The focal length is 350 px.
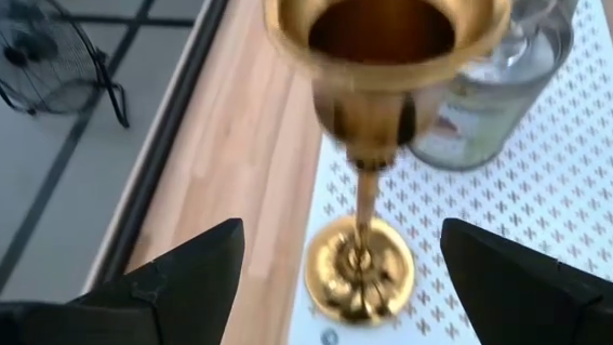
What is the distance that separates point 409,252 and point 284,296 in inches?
6.89

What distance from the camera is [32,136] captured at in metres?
1.619

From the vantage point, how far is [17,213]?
4.732 feet

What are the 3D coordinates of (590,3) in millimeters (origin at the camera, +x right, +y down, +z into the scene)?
(236, -140, 284)

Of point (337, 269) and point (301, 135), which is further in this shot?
point (301, 135)

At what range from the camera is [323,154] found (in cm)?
25.7

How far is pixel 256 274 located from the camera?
361 millimetres

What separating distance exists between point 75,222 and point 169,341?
1.615 metres

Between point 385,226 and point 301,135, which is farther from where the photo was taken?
point 301,135

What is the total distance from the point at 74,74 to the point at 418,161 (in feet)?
5.605

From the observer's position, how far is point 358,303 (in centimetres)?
19.9

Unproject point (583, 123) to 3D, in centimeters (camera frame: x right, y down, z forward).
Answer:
(19.7, -3.5, 24.2)

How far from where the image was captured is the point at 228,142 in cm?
43.9

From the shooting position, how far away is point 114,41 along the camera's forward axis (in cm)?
186.1

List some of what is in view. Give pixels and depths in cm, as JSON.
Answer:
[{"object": "tall gold candle stick holder", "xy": [360, 269], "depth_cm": 19.7}]

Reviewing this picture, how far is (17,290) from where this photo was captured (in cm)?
129.6

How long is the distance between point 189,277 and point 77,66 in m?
1.761

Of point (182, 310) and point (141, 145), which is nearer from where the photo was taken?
point (182, 310)
